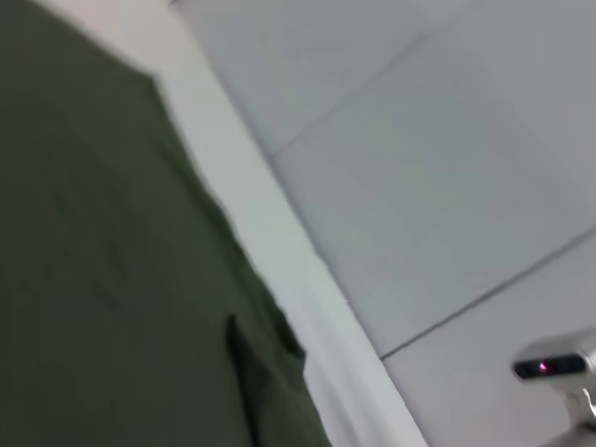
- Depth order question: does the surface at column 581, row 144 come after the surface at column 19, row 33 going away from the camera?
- Yes.
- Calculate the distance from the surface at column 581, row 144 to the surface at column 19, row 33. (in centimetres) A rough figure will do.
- 69 cm.
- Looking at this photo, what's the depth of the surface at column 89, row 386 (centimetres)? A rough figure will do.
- 33 cm.
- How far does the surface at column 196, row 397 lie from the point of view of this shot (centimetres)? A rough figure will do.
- 41 cm.
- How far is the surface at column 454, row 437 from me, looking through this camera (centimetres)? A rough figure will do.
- 85 cm.
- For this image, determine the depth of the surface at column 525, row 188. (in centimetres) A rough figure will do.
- 87 cm.
